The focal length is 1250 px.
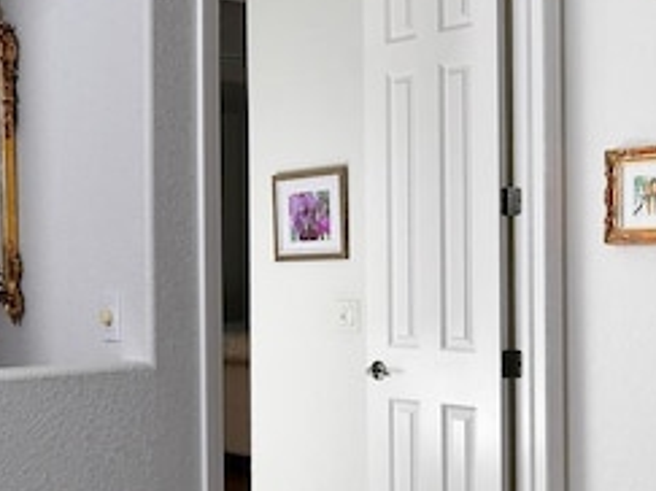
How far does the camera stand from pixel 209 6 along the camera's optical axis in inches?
113

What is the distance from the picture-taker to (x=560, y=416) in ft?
12.6

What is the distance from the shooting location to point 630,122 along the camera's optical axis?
371 cm

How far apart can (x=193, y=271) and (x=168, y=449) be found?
407mm

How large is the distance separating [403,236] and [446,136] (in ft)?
1.20

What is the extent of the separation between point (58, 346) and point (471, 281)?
1417mm

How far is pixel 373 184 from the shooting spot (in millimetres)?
4283

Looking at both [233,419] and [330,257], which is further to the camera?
[233,419]

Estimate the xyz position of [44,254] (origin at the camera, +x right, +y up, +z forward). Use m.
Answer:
(-0.73, -0.02, 3.16)

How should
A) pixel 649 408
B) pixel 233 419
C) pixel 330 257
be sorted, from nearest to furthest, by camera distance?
pixel 649 408, pixel 330 257, pixel 233 419

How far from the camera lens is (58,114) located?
3091mm

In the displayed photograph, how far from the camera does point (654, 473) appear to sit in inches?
145

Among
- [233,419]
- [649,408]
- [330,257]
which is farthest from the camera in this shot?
[233,419]

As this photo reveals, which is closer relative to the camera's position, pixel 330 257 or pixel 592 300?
pixel 592 300

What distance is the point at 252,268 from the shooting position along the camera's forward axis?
507 centimetres

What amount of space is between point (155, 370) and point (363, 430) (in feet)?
6.22

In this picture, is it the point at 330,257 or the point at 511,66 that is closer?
the point at 511,66

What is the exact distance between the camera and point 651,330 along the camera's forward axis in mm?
3681

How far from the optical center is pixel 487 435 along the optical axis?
3919mm

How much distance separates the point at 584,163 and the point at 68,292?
1622mm

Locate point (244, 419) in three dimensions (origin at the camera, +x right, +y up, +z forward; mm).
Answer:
(-482, -996, 7170)

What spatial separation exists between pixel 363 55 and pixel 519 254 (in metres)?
1.01

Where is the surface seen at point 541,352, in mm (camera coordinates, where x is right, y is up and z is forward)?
(619, -314, 3818)
